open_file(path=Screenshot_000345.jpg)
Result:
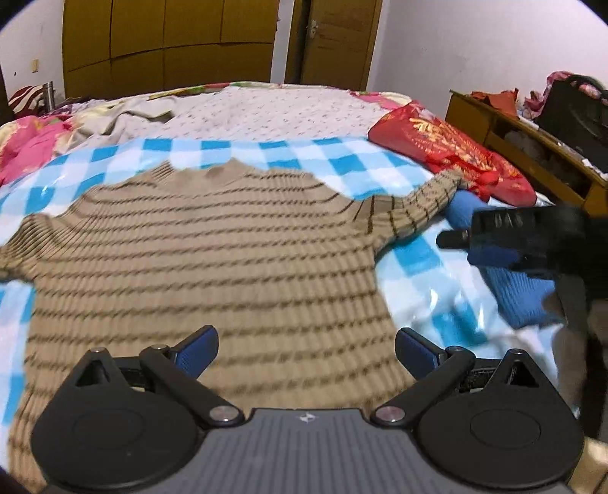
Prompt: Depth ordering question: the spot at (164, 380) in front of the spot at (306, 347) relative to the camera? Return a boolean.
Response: True

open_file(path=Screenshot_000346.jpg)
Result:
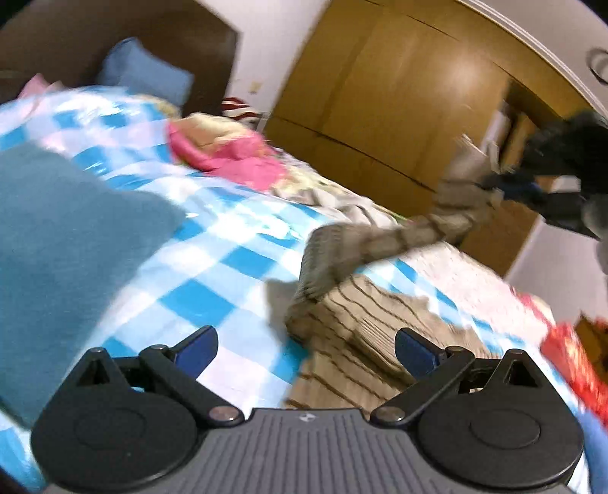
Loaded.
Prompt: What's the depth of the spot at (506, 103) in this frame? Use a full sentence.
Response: In camera coordinates, the spot at (506, 103) has a depth of 1814 mm.

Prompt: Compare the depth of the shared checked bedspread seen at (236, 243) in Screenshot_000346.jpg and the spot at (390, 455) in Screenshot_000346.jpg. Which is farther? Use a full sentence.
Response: Between the shared checked bedspread seen at (236, 243) in Screenshot_000346.jpg and the spot at (390, 455) in Screenshot_000346.jpg, the more distant from the lens is the shared checked bedspread seen at (236, 243) in Screenshot_000346.jpg.

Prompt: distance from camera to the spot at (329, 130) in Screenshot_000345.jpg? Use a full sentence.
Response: Relative to the camera, the spot at (329, 130) in Screenshot_000345.jpg sits at a depth of 562 mm.

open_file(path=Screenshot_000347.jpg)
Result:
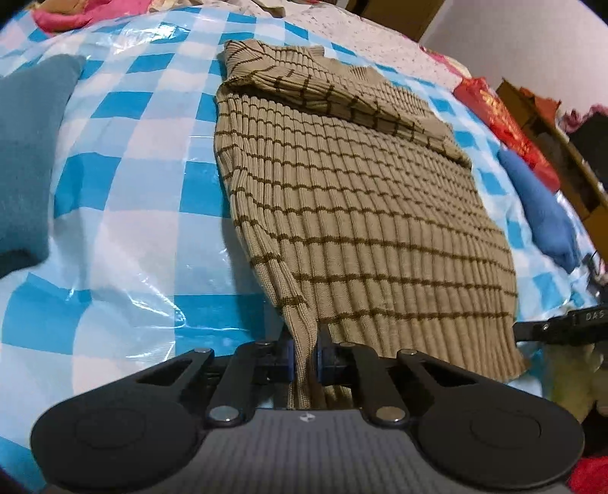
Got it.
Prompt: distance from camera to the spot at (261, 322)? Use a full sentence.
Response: The spot at (261, 322) has a depth from the camera of 163 mm.

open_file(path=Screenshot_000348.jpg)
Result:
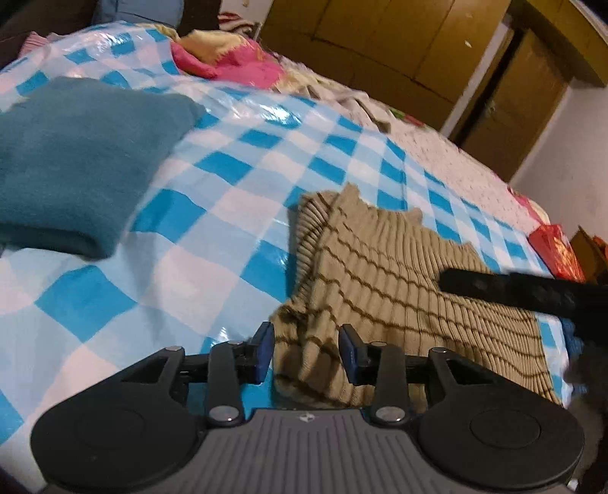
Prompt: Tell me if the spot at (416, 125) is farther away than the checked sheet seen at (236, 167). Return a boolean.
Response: True

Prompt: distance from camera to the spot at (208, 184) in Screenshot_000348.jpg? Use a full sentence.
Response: Seen from the camera, the spot at (208, 184) in Screenshot_000348.jpg lies at a depth of 263 mm.

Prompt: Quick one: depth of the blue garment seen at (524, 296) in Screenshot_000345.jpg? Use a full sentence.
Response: Relative to the camera, the blue garment seen at (524, 296) in Screenshot_000345.jpg sits at a depth of 228 mm.

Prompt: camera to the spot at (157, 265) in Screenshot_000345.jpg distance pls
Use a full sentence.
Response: The camera sees the spot at (157, 265) in Screenshot_000345.jpg at a depth of 241 mm.

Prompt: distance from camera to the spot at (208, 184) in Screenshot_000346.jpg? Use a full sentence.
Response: Seen from the camera, the spot at (208, 184) in Screenshot_000346.jpg lies at a depth of 466 mm.

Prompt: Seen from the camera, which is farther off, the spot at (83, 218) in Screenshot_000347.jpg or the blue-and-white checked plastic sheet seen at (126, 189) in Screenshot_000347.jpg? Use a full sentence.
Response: From the camera's viewpoint, the farther of the spot at (83, 218) in Screenshot_000347.jpg and the blue-and-white checked plastic sheet seen at (126, 189) in Screenshot_000347.jpg is the blue-and-white checked plastic sheet seen at (126, 189) in Screenshot_000347.jpg.

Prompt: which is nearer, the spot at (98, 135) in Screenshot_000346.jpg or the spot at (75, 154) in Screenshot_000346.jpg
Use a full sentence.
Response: For the spot at (98, 135) in Screenshot_000346.jpg versus the spot at (75, 154) in Screenshot_000346.jpg, closer to the camera is the spot at (75, 154) in Screenshot_000346.jpg.

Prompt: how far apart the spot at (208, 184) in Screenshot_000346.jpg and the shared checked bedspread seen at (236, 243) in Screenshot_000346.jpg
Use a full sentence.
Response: The spot at (208, 184) in Screenshot_000346.jpg and the shared checked bedspread seen at (236, 243) in Screenshot_000346.jpg sit about 158 mm from each other.

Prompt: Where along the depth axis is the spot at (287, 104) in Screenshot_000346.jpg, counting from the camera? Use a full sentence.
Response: The camera depth at the spot at (287, 104) in Screenshot_000346.jpg is 2084 mm.

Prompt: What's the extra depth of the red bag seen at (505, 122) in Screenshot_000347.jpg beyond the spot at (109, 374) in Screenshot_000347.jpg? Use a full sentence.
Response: With the spot at (109, 374) in Screenshot_000347.jpg set to zero depth, the red bag seen at (505, 122) in Screenshot_000347.jpg sits at 455 mm.

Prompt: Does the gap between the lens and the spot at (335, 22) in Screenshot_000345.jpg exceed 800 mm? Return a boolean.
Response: True

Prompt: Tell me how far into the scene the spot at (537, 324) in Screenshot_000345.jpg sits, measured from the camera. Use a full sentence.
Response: From where the picture was taken, the spot at (537, 324) in Screenshot_000345.jpg is about 217 mm away.

